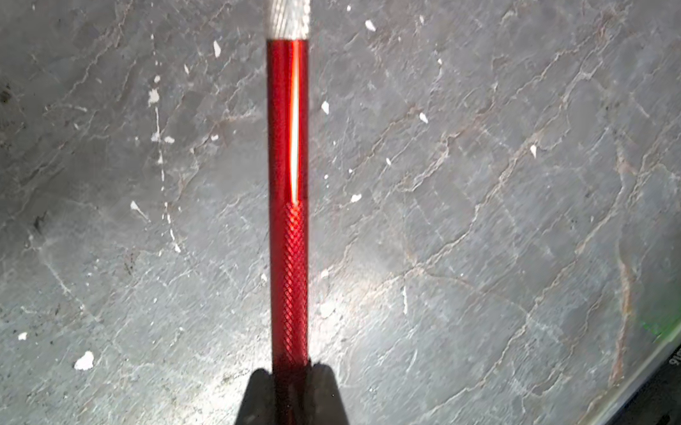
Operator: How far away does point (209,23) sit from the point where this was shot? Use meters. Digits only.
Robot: 0.195
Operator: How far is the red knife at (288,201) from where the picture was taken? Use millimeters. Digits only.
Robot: 78
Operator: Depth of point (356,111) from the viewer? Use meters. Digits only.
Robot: 0.228
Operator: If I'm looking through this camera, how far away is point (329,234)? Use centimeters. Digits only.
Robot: 22.6
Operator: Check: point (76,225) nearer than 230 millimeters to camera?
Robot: yes
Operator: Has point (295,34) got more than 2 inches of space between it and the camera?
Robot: yes
